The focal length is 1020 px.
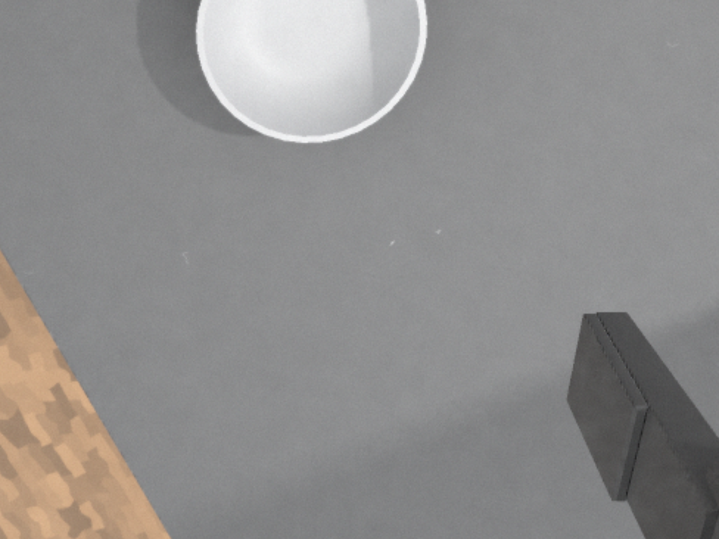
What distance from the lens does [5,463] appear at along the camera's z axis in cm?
176.2

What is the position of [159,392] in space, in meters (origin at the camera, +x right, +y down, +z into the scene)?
(-0.114, 0.070, 0.572)

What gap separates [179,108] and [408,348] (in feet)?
0.620

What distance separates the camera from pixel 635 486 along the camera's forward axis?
0.494 ft

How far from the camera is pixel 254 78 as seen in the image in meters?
0.473

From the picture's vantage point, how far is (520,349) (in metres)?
0.583

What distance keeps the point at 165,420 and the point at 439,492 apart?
17.5cm

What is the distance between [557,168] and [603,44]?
6.6 cm

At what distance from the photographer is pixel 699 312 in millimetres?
582

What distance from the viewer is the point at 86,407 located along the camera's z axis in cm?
171.8

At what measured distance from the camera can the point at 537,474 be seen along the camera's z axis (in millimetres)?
632

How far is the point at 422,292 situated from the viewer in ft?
1.825

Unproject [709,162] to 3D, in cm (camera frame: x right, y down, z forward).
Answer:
(17.7, -5.4, 53.4)

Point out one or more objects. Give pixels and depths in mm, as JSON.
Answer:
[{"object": "bowl", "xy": [311, 30], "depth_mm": 471}]
